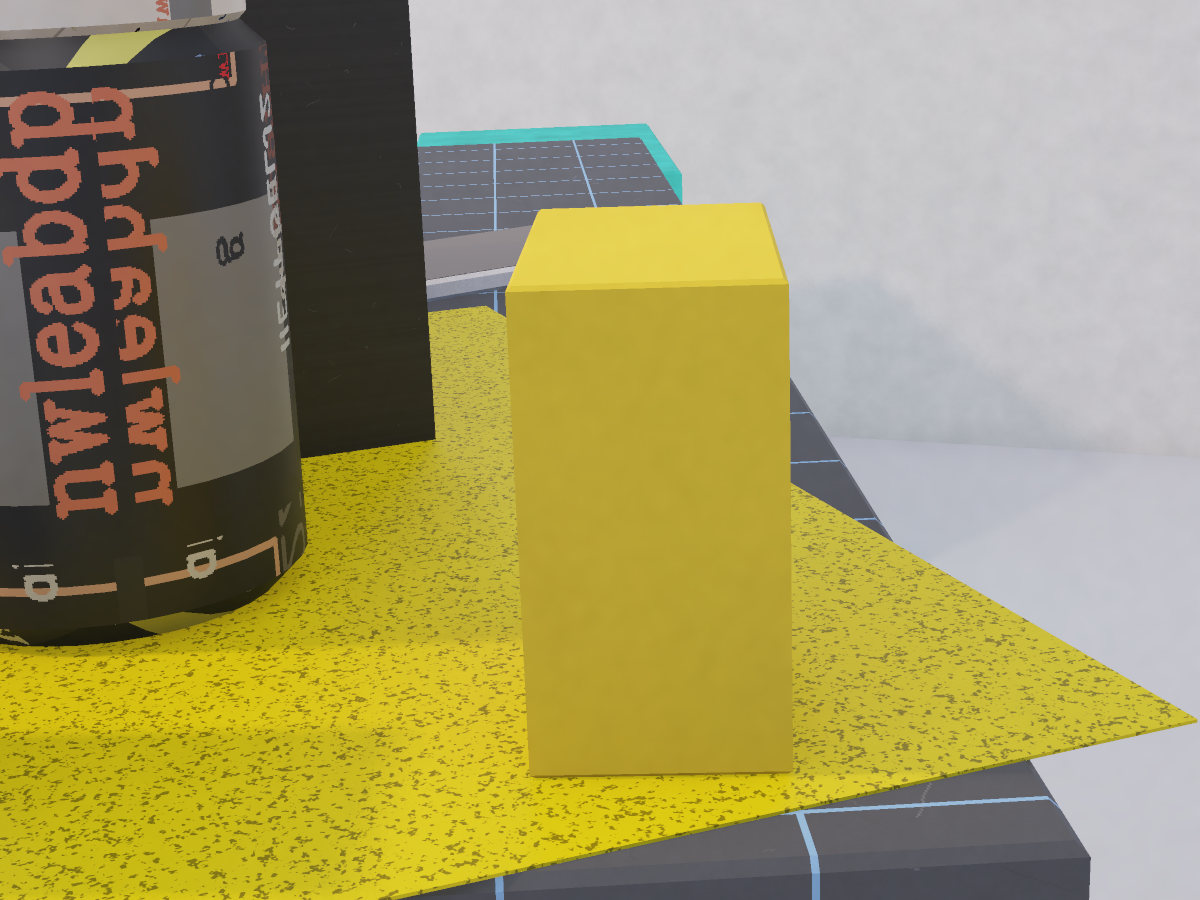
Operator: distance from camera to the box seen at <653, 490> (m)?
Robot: 0.303
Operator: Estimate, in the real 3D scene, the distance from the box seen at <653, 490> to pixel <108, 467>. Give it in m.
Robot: 0.124
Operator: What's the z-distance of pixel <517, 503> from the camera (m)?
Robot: 0.304
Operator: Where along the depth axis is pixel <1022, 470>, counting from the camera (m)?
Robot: 3.539
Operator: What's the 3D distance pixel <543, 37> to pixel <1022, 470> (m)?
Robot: 1.264
